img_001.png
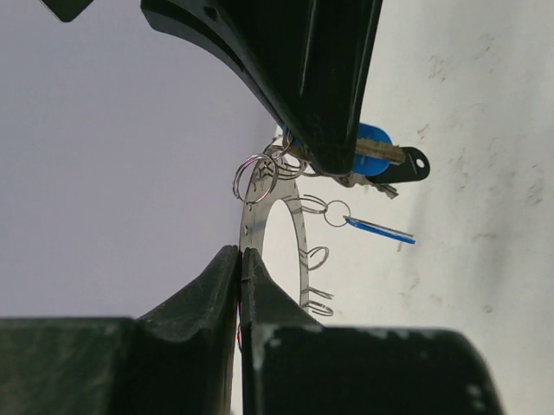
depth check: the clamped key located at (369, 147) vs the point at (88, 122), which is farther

It would be the point at (88, 122).

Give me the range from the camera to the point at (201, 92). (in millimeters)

Depth: 676 mm.

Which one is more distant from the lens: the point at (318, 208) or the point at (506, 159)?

That's the point at (318, 208).

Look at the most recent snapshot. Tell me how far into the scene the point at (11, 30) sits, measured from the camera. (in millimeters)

Roughly 518 mm.

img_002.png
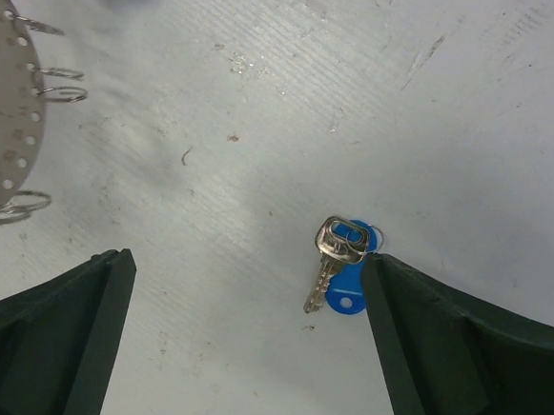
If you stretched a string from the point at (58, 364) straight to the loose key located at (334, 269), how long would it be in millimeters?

They're about 144 mm apart.

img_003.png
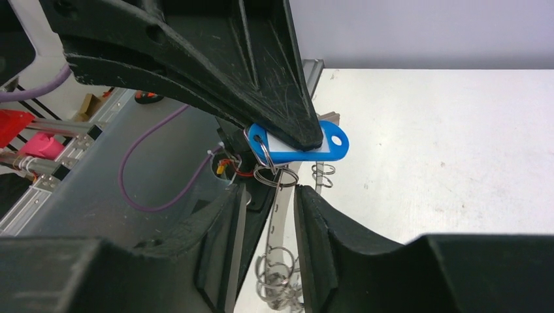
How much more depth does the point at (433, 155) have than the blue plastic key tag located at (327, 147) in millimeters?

The point at (433, 155) is farther by 312 mm.

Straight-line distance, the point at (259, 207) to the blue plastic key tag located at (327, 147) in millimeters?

~343 mm

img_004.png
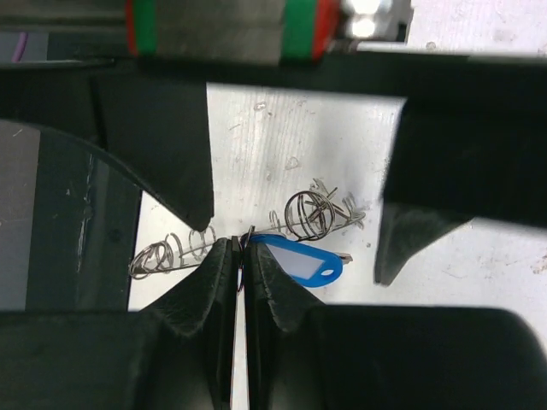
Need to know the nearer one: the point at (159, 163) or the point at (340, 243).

Should be the point at (159, 163).

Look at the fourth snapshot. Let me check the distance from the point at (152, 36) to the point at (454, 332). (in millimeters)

Close to 57 mm.

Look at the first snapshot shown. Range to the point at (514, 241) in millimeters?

Roughly 310 mm.

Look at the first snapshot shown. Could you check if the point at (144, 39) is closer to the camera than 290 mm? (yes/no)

no

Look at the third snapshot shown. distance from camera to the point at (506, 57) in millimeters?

It's roughly 515 mm from the lens.

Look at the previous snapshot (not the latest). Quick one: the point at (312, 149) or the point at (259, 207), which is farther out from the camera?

Probably the point at (259, 207).

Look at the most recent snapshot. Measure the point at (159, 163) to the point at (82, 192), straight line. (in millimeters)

Close to 292 mm.

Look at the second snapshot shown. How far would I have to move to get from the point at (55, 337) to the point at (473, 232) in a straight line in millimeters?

177 mm

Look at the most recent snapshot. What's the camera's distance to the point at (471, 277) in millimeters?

Estimated at 304 mm.

